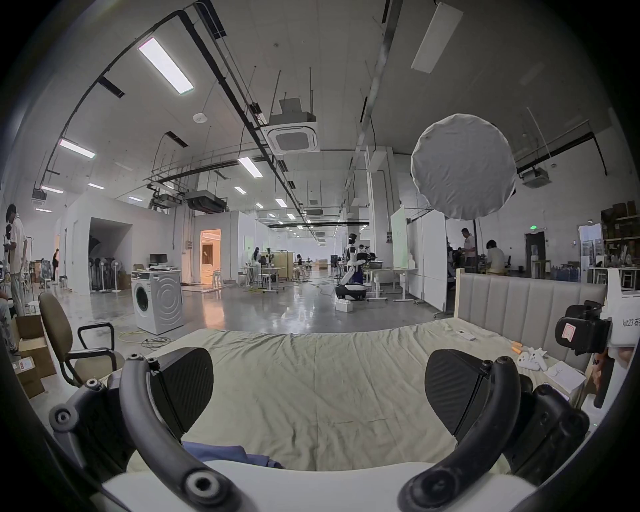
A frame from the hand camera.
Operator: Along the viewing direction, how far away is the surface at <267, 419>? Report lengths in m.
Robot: About 0.428 meters from the camera.
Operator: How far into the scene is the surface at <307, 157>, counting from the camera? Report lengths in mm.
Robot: 6932 millimeters.
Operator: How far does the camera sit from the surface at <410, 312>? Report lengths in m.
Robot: I'd say 3.015 meters.
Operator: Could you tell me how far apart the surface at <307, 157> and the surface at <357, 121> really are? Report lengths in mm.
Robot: Estimated: 2670 millimeters.
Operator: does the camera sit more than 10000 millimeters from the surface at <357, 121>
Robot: No
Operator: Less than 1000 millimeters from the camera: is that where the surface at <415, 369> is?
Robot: Yes
